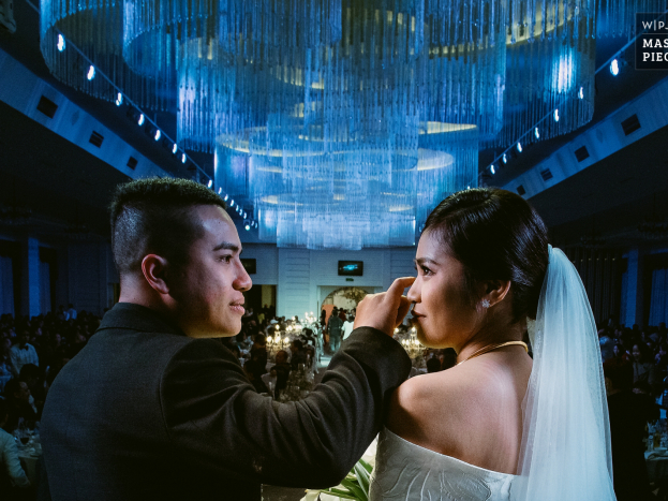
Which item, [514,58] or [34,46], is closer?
[514,58]

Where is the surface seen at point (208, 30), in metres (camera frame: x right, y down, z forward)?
(-0.68, -1.20, 2.80)

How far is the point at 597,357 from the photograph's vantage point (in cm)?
141

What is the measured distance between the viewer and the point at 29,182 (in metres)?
10.0

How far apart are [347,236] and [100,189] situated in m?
5.40

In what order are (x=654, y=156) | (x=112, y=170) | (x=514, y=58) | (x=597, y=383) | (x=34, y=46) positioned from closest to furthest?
1. (x=597, y=383)
2. (x=514, y=58)
3. (x=34, y=46)
4. (x=654, y=156)
5. (x=112, y=170)

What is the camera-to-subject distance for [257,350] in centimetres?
754

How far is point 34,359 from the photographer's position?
8268 millimetres

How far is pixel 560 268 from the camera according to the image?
4.15 ft

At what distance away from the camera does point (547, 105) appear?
3996mm

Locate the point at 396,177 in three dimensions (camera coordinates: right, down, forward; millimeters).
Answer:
(842, -986, 6920)

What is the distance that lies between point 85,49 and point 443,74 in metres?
2.25

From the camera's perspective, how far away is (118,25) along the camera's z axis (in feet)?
9.52

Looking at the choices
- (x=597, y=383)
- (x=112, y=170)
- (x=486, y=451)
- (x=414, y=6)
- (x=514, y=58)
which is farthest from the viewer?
(x=112, y=170)

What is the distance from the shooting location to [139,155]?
33.4 ft

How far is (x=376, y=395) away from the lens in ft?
3.29

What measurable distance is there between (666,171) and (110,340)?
884 centimetres

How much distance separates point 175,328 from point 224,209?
0.30m

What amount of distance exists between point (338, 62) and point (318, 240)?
7.28m

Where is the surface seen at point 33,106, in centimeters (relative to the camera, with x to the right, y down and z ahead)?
(-359, -172, 617)

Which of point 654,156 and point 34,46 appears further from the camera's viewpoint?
point 654,156

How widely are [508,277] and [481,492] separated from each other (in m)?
0.49

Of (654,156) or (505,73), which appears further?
(654,156)
